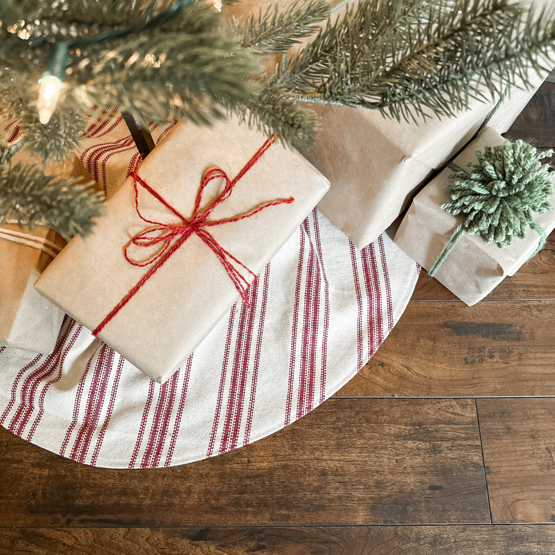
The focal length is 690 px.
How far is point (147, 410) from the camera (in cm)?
85.2
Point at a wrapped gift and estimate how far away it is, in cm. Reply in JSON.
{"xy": [182, 241], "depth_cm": 72.6}
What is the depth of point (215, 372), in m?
0.871
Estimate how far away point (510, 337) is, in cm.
89.6
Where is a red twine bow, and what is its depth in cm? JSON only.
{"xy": [187, 230], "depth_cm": 72.8}
